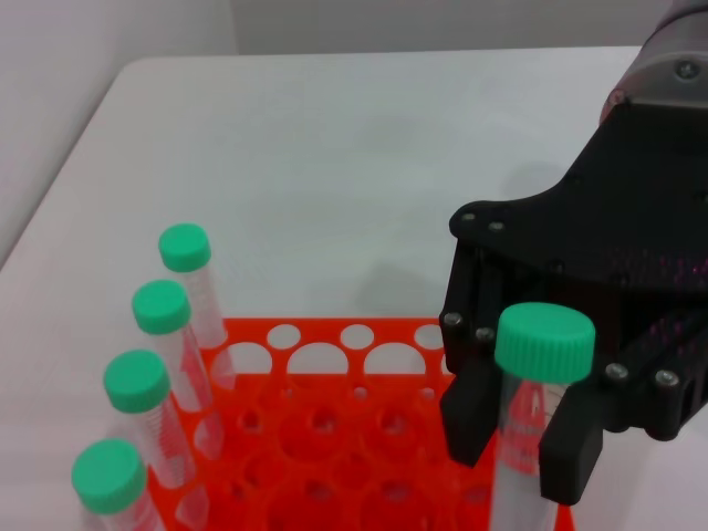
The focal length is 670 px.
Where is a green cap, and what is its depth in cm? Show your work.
Location: (108, 476)
Edge pixels: (93, 444), (125, 508)
Span in the image = sqrt((125 - 93)^2 + (508 - 444)^2) = 72 px
Actual span ≈ 2.3 cm
Depth = focal length * actual span / span in the image = 670 * 2.3 / 72 = 21.4 cm
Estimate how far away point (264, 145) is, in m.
0.561
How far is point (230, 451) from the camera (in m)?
0.327
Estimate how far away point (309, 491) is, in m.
0.312
